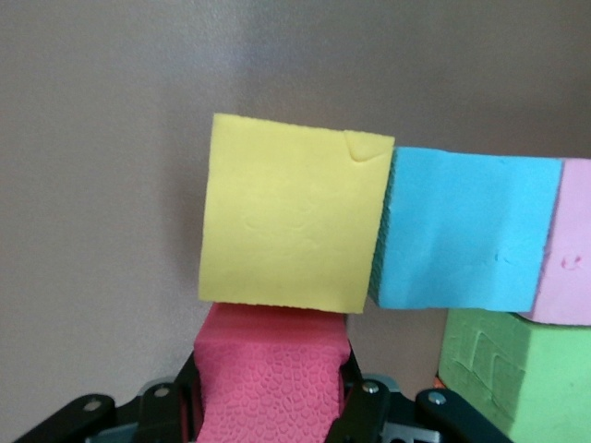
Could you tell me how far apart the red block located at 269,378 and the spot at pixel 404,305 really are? 5.5 centimetres
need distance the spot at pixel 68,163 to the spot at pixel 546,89 23.8 centimetres
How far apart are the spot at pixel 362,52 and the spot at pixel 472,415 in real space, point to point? 15.3 centimetres
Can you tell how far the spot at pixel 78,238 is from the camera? 17.5 centimetres
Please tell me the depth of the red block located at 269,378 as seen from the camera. 12.7 centimetres
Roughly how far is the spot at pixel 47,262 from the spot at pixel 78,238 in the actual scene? 2.0 centimetres
